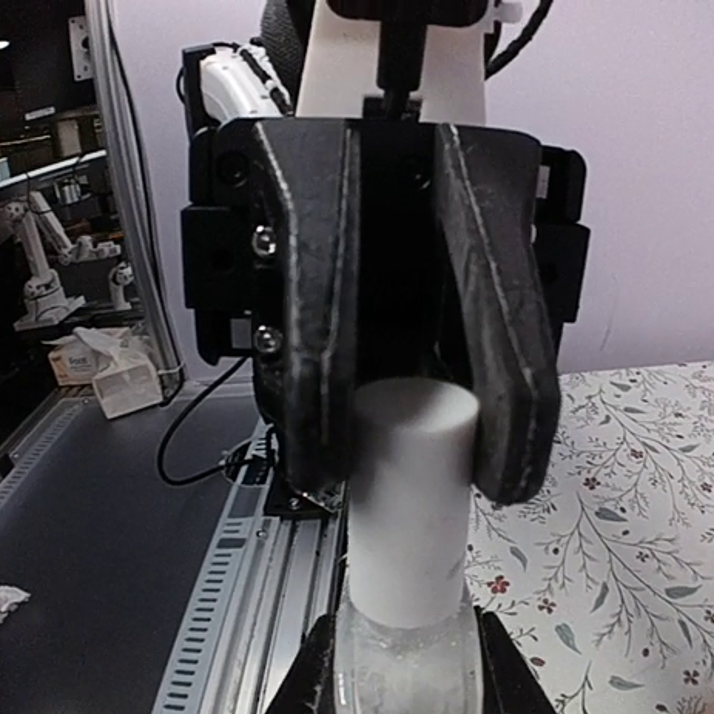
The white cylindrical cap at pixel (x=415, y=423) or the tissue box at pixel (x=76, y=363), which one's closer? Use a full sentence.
Of the white cylindrical cap at pixel (x=415, y=423) and the tissue box at pixel (x=76, y=363), the one nearer the lens is the white cylindrical cap.
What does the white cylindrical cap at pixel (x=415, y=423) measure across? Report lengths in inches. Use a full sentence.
The white cylindrical cap at pixel (x=415, y=423) has a width of 0.6 inches.
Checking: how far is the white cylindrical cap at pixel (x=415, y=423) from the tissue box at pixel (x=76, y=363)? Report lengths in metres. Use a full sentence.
The distance from the white cylindrical cap at pixel (x=415, y=423) to the tissue box at pixel (x=76, y=363) is 0.946 metres.
